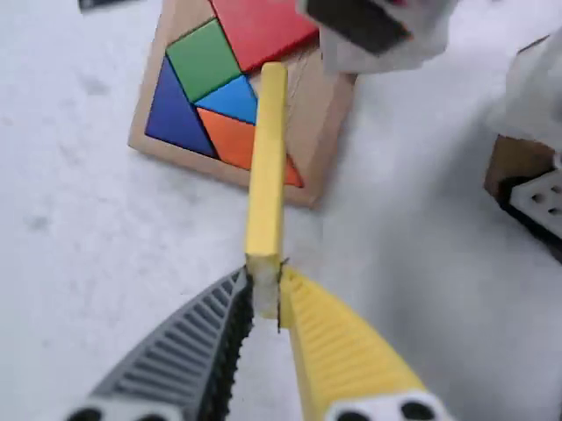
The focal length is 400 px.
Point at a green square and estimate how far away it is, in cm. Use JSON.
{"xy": [203, 59], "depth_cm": 23.4}
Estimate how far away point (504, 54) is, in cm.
20.4
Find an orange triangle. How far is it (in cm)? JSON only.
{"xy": [241, 141], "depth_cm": 23.2}
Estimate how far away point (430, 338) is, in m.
0.223
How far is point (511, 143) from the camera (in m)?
0.205
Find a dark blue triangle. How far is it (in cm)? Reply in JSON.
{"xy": [174, 113], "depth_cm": 24.0}
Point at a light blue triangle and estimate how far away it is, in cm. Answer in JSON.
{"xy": [230, 99], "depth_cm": 23.2}
